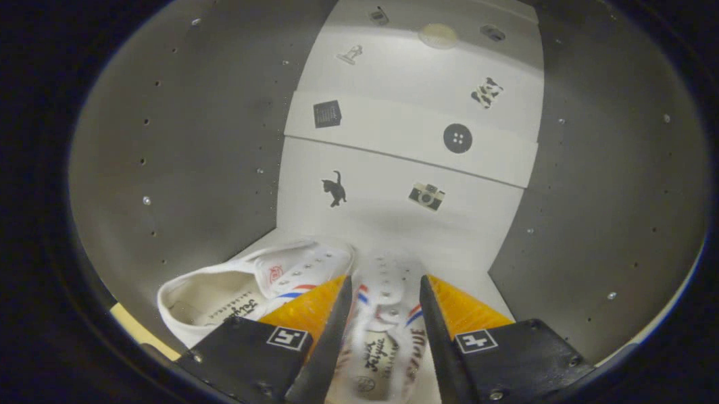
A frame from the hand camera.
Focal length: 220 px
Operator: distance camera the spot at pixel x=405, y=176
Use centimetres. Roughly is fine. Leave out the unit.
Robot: 26
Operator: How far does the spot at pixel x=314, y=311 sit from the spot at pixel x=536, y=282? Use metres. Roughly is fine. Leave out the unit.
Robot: 0.22
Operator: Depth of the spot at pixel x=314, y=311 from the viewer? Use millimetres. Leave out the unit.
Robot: 103
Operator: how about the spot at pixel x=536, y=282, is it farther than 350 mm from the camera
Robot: Nope
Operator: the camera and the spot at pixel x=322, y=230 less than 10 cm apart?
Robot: Nope
